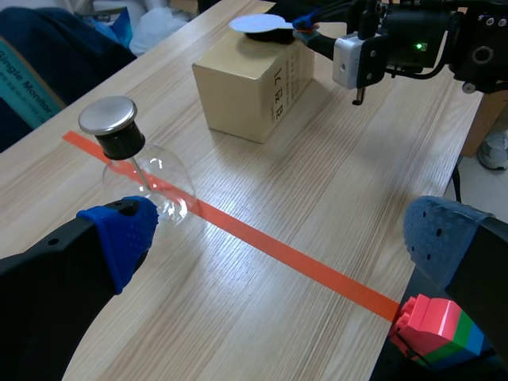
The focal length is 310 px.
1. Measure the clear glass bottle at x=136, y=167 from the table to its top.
153mm
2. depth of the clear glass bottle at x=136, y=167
296mm
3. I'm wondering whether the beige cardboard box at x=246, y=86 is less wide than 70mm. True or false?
false
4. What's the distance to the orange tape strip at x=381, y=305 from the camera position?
296mm
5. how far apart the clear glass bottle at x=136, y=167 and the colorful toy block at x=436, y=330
295mm
